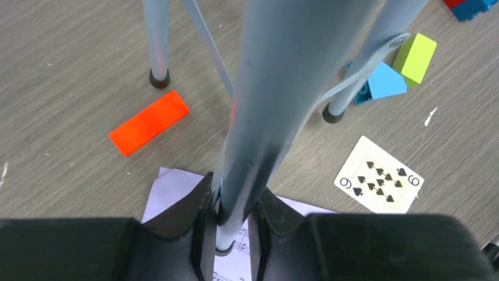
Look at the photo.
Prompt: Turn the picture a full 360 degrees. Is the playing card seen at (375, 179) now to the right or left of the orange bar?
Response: right

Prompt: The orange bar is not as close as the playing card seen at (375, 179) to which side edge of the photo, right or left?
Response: right

